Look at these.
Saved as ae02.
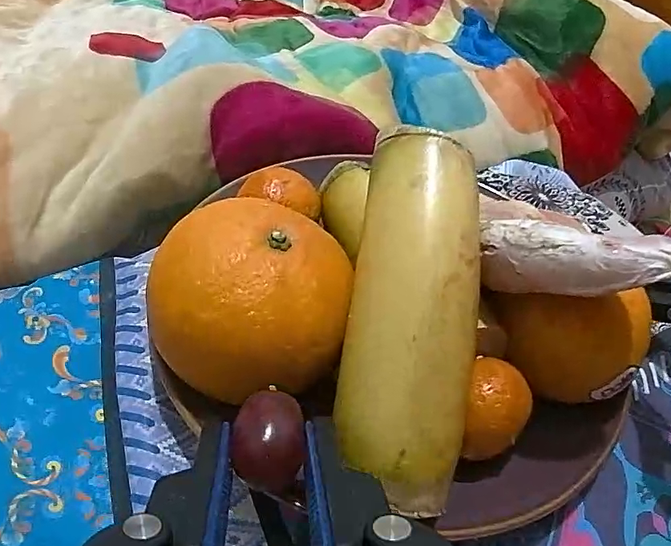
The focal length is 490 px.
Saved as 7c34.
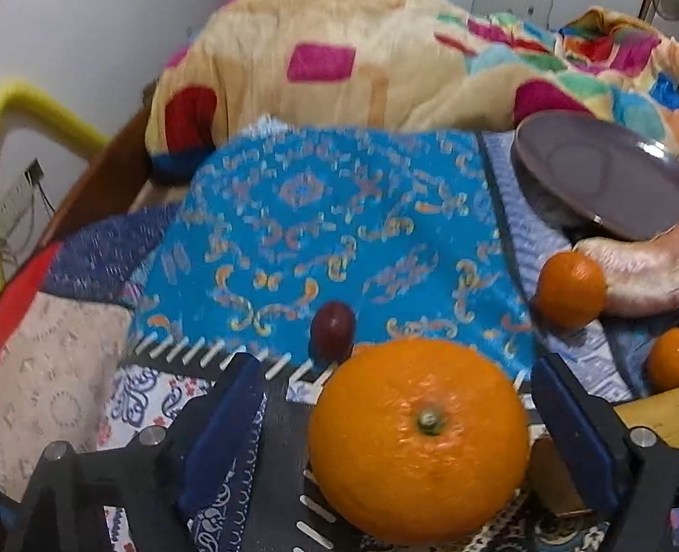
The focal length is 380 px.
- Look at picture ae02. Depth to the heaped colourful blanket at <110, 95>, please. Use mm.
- About 373 millimeters
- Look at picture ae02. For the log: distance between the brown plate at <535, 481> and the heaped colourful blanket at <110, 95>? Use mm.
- About 410 millimeters
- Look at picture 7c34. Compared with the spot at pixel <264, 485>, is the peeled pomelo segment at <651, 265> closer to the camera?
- No
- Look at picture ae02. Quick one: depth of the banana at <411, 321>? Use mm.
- About 119 millimeters
